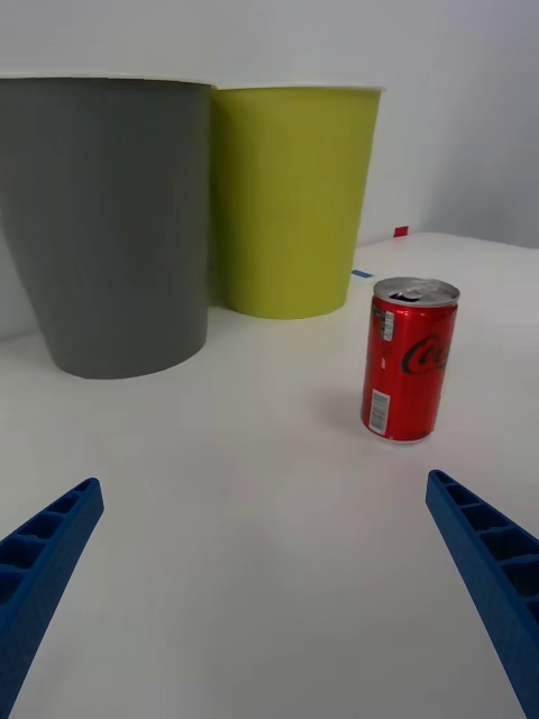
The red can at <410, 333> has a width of 1.9 inches.
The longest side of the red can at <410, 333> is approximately 4.3 inches.
